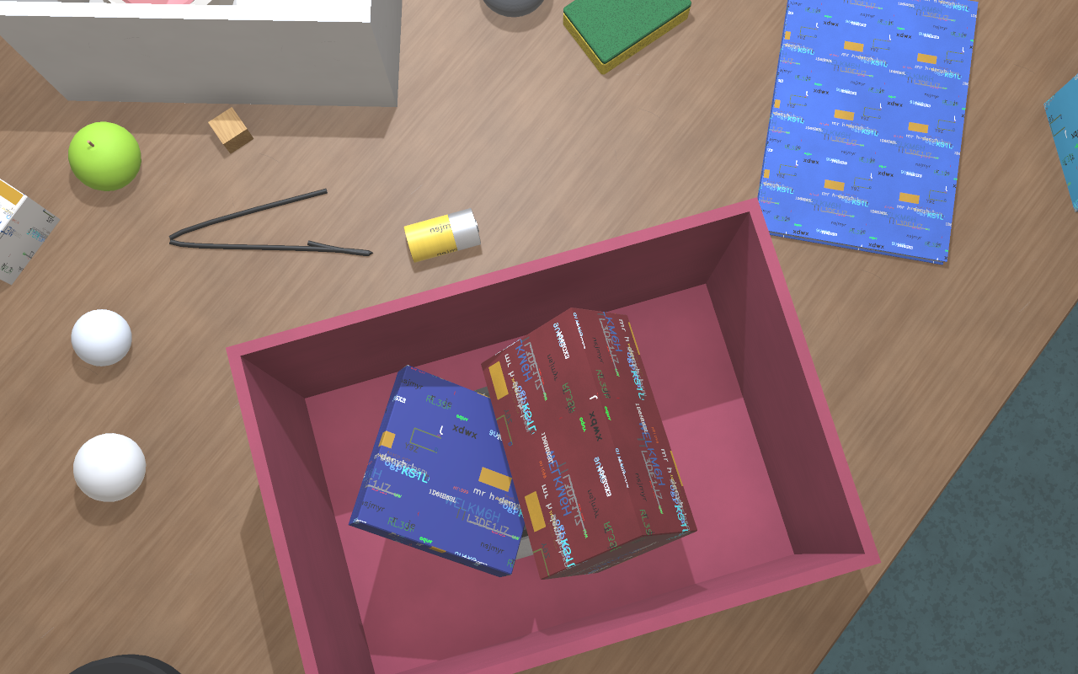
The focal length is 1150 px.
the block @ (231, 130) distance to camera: 101.9 centimeters.
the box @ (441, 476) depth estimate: 85.2 centimeters.
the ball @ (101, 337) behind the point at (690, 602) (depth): 18.0 centimeters.
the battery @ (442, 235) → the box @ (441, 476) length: 23.7 centimeters.
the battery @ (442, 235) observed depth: 99.3 centimeters.
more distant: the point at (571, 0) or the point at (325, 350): The point at (571, 0).
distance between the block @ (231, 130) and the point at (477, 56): 23.1 centimeters.
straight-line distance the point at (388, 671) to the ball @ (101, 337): 36.7 centimeters.
